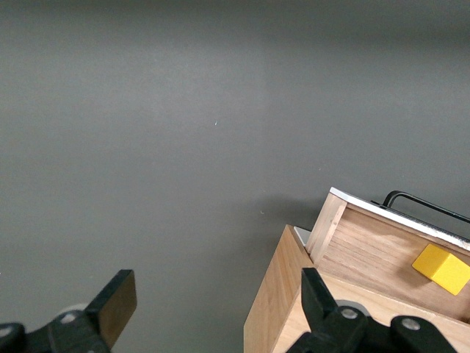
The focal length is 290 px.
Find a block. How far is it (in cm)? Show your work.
Pixel: (446, 270)
Endpoints: (434, 282), (452, 254)
Size in pixels = √((452 - 434)² + (282 - 254)²) = 33 px
Actual size ≈ 5.0 cm
Depth = focal length × actual size / size in pixels = 290 × 5.0 / 33 = 43.9 cm
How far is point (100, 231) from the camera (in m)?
0.604
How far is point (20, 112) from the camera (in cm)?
56.8
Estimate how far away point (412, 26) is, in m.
0.529
